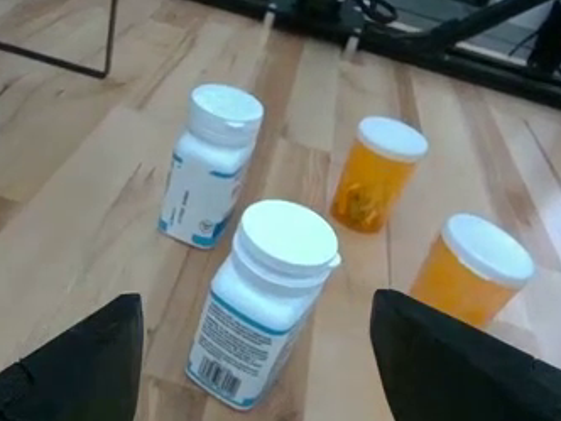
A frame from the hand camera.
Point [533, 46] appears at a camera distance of 34.1 inches.
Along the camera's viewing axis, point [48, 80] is 16.9 inches out.
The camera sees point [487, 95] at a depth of 27.9 inches.
